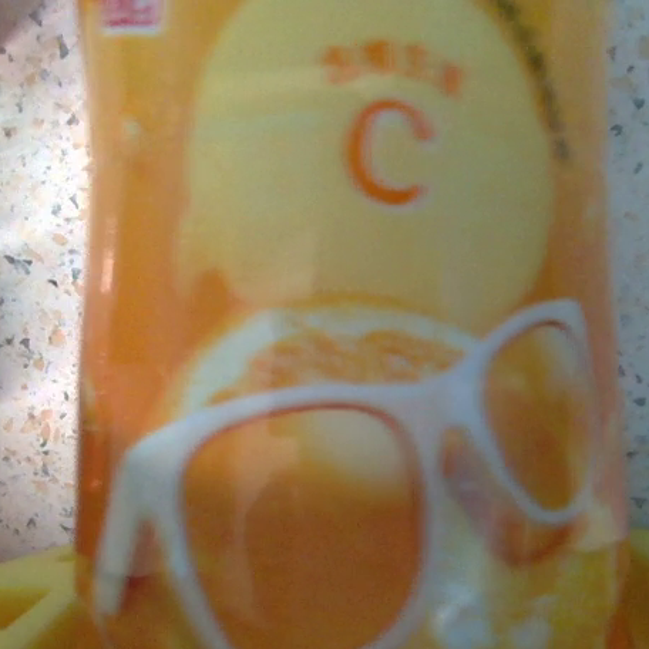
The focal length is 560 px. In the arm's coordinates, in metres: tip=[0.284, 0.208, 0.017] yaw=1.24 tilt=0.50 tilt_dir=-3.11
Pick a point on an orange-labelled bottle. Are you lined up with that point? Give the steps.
Orange-labelled bottle: pixel (355, 214)
Going straight down, the gripper lands at: (378, 554)
Gap right in the image ≈ 0.006 m (measured parallel to the ground, though from here the point appears left of the landing spot)
Gap up in the image ≈ 0.048 m
Image right, in the arm's axes = (cos(yaw), sin(yaw)) = (cos(1.24), sin(1.24)) = (0.325, 0.946)
Image up, in the arm's axes = (-sin(yaw), cos(yaw)) = (-0.946, 0.325)
Move = gap right · image right + gap up · image up = 0.006 · (0.325, 0.946) + 0.048 · (-0.946, 0.325) = (-0.043, 0.021) m
Target = tip + move = (0.284, 0.208) + (-0.043, 0.021) = (0.241, 0.229) m
Distance to move = √((-0.043)² + 0.021²) = 0.048 m
Lined up (within 0.02 m)? 0.048 ≥ 0.02, so no
